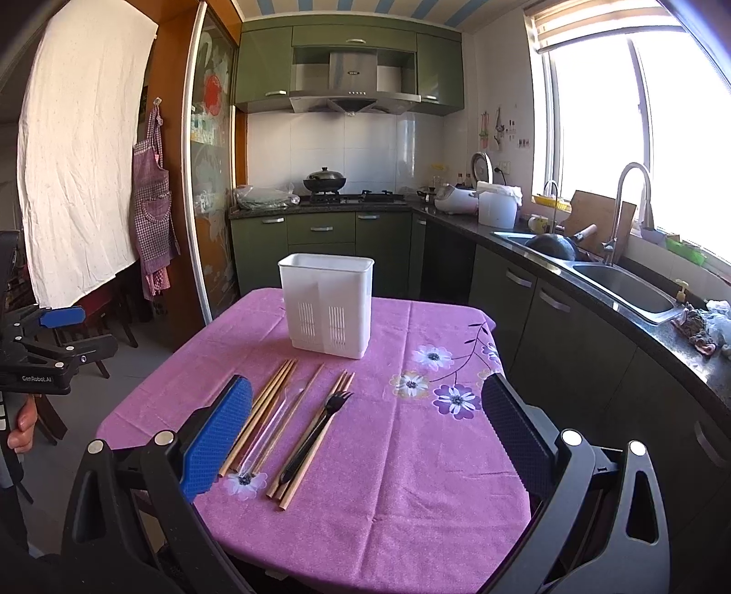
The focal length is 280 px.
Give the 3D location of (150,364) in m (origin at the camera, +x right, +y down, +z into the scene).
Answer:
(-1.385, 0.412, 1.423)

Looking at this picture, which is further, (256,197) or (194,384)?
(256,197)

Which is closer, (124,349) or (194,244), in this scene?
(194,244)

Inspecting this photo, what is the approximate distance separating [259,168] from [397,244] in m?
1.330

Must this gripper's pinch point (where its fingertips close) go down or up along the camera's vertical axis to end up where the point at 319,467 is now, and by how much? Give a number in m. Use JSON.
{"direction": "down", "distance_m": 0.150}

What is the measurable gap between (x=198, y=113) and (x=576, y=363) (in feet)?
6.421

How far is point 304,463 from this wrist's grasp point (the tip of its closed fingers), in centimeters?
21.8

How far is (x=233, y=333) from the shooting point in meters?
0.528

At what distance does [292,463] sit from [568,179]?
176.7 cm

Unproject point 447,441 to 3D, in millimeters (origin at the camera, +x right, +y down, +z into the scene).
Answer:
(104, 173, 308)

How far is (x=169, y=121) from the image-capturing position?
950 mm

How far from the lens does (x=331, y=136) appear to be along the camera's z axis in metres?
2.065

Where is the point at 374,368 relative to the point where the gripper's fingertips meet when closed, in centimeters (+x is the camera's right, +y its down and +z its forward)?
(1.8, 7.0, 31.4)

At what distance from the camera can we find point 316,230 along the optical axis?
6.101ft

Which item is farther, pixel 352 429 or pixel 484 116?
pixel 484 116

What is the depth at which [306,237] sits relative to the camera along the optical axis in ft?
6.156

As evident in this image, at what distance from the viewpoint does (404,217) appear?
190.2cm

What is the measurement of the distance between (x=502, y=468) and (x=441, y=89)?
2337 millimetres

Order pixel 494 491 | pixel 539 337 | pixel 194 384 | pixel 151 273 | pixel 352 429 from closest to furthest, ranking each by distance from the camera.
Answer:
pixel 494 491
pixel 352 429
pixel 194 384
pixel 539 337
pixel 151 273

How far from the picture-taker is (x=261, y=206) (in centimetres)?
181.3

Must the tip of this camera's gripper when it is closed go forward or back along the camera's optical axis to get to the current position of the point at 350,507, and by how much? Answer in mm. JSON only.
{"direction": "forward", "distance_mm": 101}

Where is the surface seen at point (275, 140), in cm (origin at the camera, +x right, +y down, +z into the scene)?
(-73.1, -134.6, 200.3)

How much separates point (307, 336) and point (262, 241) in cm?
157.3

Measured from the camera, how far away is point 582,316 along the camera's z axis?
1.808ft

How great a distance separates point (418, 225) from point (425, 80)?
118.8 cm

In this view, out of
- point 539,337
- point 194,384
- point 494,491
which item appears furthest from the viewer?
point 539,337

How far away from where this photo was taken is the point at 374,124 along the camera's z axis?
206.9cm
